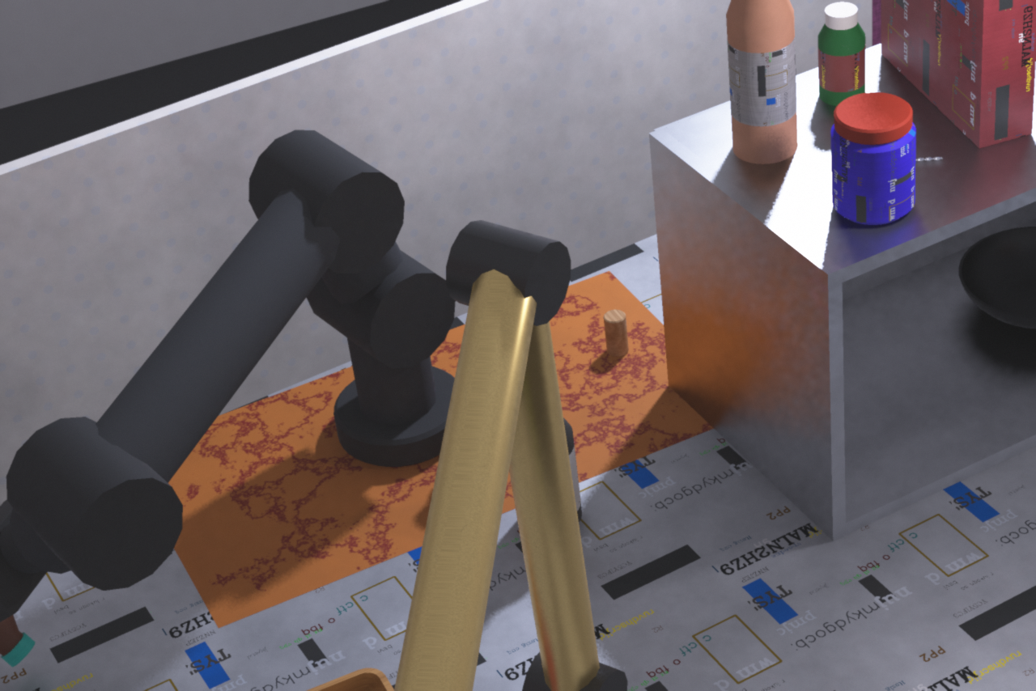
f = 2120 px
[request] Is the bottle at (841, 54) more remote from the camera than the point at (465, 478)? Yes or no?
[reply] Yes.
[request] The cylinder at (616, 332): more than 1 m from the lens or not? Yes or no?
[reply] Yes.
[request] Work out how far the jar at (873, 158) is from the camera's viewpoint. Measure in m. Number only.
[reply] 1.79
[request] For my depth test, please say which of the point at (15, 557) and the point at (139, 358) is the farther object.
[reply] point at (139, 358)
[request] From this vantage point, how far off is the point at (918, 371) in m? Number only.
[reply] 2.13
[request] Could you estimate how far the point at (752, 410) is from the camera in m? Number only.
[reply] 2.02
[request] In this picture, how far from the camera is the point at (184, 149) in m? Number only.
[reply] 2.42
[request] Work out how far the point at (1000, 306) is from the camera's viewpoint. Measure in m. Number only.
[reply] 2.19
